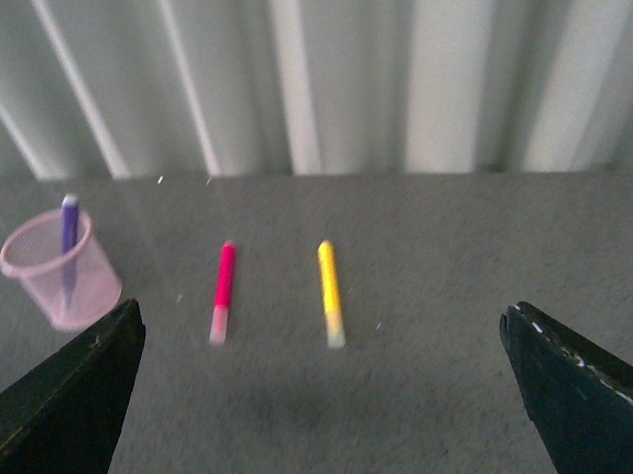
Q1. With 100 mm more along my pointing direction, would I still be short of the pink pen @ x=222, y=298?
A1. yes

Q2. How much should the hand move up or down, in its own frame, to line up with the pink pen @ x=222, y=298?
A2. down 240 mm

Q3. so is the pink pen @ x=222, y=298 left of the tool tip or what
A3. yes

